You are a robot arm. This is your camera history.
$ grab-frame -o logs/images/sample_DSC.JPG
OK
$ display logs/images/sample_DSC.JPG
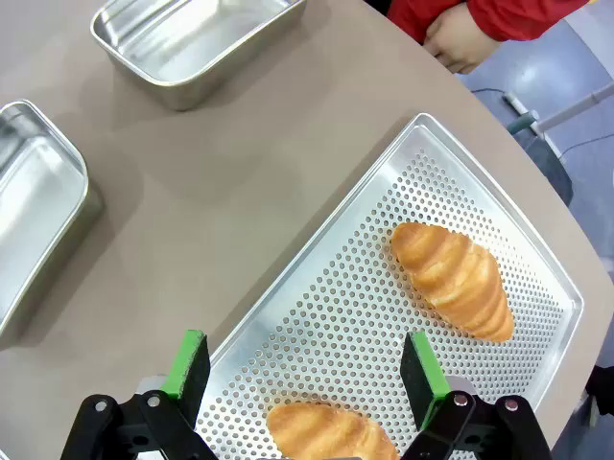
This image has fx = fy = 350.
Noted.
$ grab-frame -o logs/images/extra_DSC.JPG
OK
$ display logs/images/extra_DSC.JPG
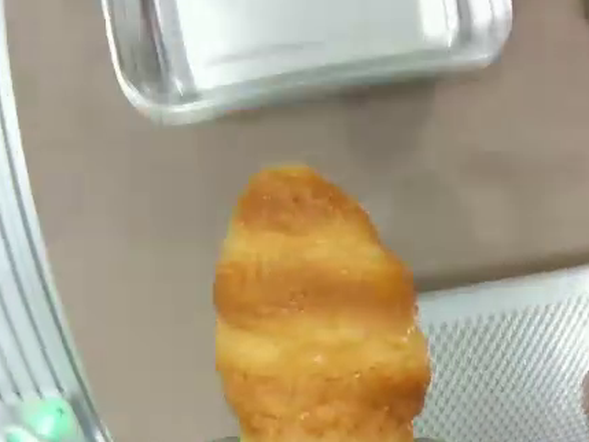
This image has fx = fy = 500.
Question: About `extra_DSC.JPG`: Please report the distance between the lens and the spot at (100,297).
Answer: The spot at (100,297) sits about 29.8 cm away.

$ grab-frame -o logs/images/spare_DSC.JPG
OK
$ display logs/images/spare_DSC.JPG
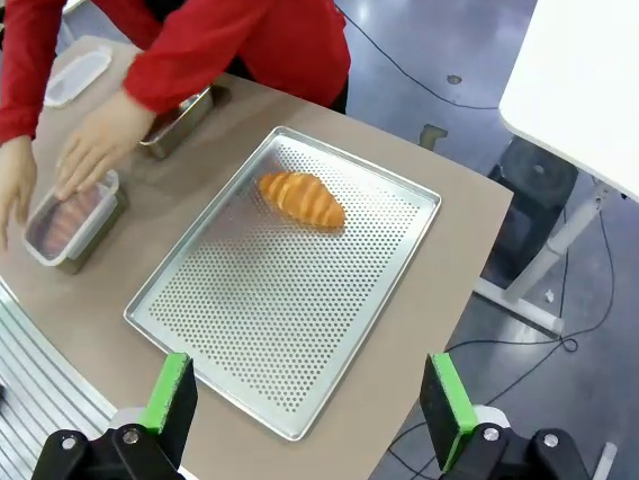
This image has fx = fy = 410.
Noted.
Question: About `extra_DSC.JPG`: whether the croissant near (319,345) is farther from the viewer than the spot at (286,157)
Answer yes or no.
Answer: No.

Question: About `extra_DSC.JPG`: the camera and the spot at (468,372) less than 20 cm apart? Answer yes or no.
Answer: No.

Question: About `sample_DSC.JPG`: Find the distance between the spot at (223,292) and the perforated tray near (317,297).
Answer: Best guess: 7.2 cm.

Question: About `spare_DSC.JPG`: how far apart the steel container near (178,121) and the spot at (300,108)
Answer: About 22.1 cm.

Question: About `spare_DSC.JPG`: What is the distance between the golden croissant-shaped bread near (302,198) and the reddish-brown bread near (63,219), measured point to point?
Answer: Just about 40.5 cm.

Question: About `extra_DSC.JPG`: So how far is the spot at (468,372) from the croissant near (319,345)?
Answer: 25.5 cm or so.

